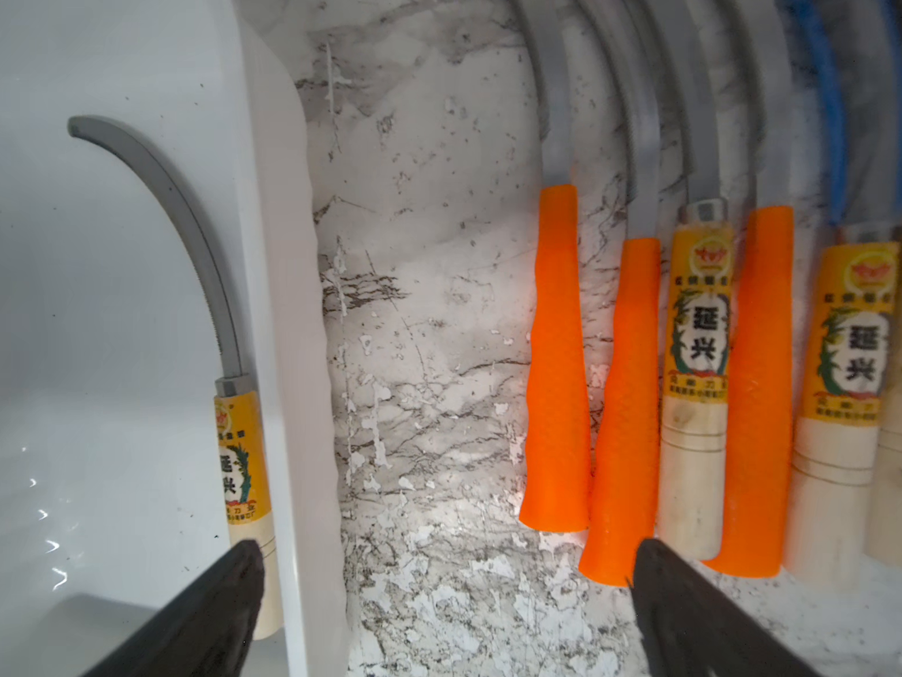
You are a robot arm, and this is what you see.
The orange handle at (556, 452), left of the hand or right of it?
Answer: right
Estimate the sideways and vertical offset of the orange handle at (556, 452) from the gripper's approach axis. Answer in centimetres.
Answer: right: 5.2 centimetres and down: 2.9 centimetres
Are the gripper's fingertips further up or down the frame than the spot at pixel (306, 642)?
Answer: up
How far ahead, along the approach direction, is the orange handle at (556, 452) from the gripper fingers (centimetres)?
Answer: around 7.1 centimetres
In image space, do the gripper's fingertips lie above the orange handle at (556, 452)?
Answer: no
